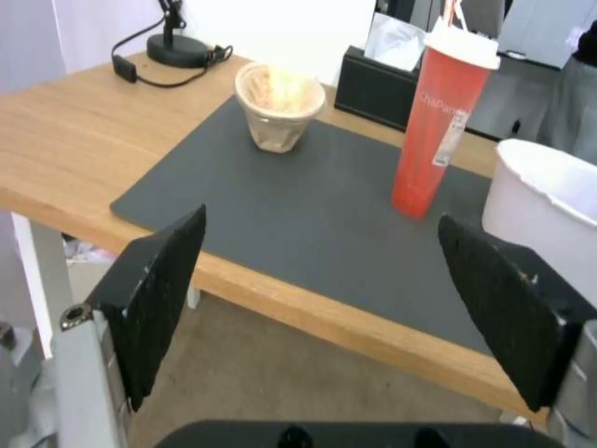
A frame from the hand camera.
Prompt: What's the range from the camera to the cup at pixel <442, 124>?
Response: 0.372 meters

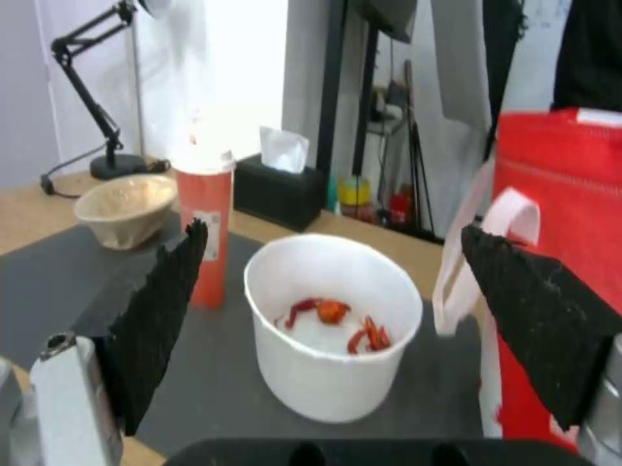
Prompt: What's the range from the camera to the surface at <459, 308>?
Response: 0.257 meters

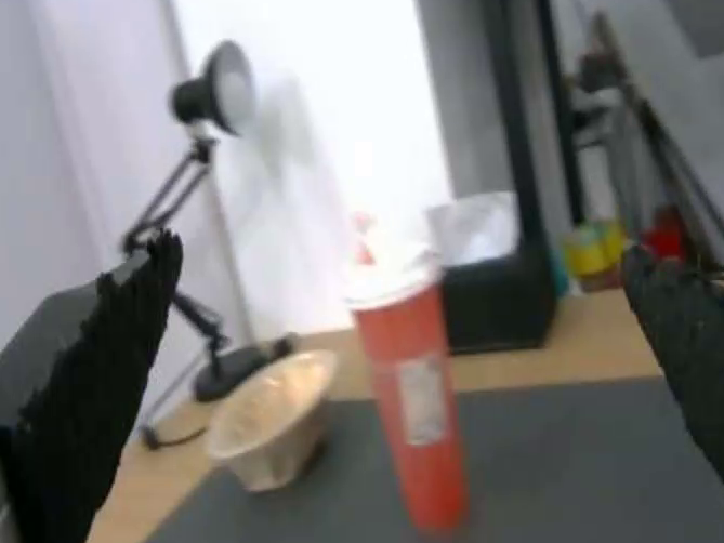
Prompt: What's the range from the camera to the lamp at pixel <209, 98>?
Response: 0.840 meters

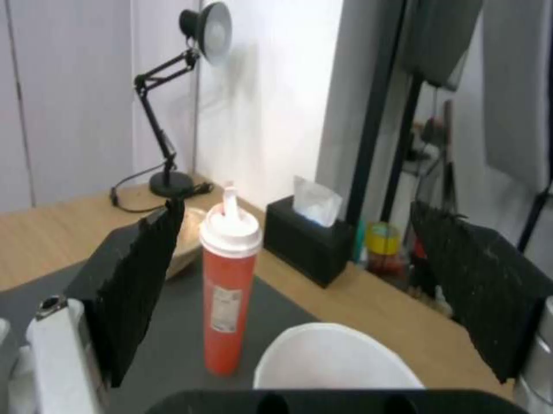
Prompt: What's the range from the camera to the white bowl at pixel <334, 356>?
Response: 0.429 meters

